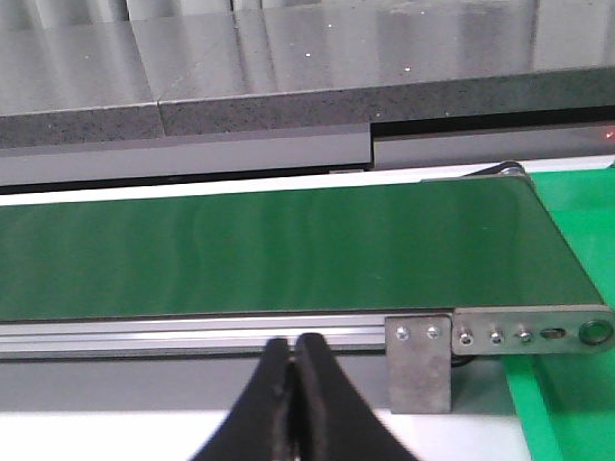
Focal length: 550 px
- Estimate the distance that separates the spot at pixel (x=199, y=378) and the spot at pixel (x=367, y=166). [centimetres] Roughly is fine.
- 33 centimetres
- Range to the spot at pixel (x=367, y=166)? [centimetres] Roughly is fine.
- 61 centimetres
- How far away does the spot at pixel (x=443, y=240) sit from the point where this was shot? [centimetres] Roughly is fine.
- 34 centimetres
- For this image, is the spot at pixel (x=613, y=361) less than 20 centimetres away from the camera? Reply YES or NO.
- NO
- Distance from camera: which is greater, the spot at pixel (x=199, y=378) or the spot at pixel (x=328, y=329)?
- The spot at pixel (x=199, y=378)
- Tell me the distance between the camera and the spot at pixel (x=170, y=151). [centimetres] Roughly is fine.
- 60 centimetres
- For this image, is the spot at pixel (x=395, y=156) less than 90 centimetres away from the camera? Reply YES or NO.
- YES
